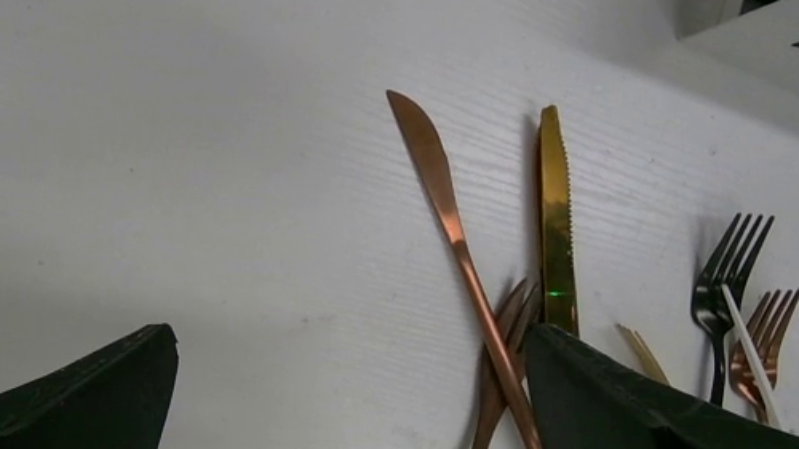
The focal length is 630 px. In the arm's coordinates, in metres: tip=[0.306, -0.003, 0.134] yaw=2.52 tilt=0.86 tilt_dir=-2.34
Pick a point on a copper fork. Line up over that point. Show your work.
Copper fork: at (769, 323)
Going straight down, the gripper lands at: (307, 295)
Error right in the image ≈ 0.227 m
Error up in the image ≈ -0.018 m
Image right, in the arm's axes = (cos(yaw), sin(yaw)) = (cos(2.52), sin(2.52)) = (-0.813, 0.582)
Image up, in the arm's axes = (-sin(yaw), cos(yaw)) = (-0.582, -0.813)
Move = error right × image right + error up × image up = 0.227 × (-0.813, 0.582) + (-0.018) × (-0.582, -0.813) = (-0.174, 0.147) m
Goal = tip + move = (0.306, -0.003) + (-0.174, 0.147) = (0.132, 0.144) m
Distance to move = √((-0.174)² + 0.147²) = 0.228 m
Lined up to begin with (within 0.02 m)? 0.228 ≥ 0.02, so no
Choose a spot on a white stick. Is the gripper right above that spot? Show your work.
White stick: at (734, 309)
Going straight down, the gripper lands at: (307, 295)
Error right in the image ≈ 0.203 m
Error up in the image ≈ -0.009 m
Image right, in the arm's axes = (cos(yaw), sin(yaw)) = (cos(2.52), sin(2.52)) = (-0.813, 0.582)
Image up, in the arm's axes = (-sin(yaw), cos(yaw)) = (-0.582, -0.813)
Move = error right × image right + error up × image up = 0.203 × (-0.813, 0.582) + (-0.009) × (-0.582, -0.813) = (-0.160, 0.125) m
Goal = tip + move = (0.306, -0.003) + (-0.160, 0.125) = (0.146, 0.122) m
Distance to move = √((-0.160)² + 0.125²) = 0.203 m
Lined up (within 0.02 m)? 0.203 ≥ 0.02, so no
